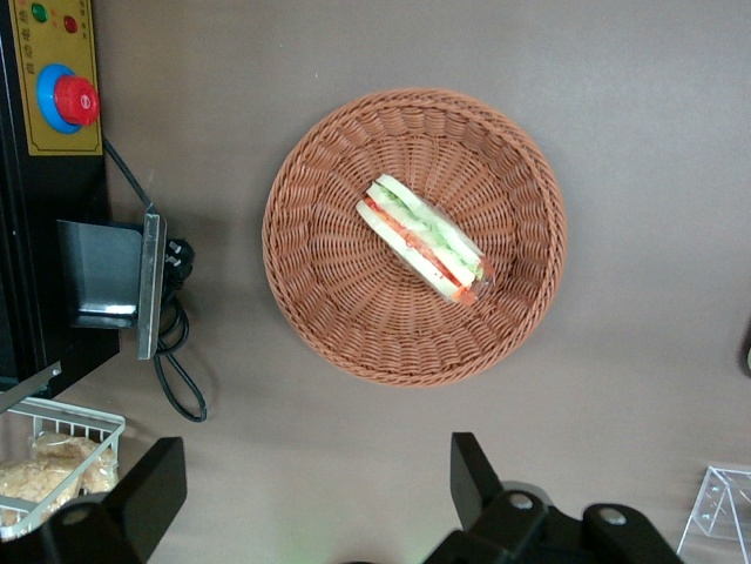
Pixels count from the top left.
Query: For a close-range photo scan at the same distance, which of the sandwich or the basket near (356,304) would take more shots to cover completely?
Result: the basket
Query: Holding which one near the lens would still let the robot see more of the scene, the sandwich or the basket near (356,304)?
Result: the sandwich
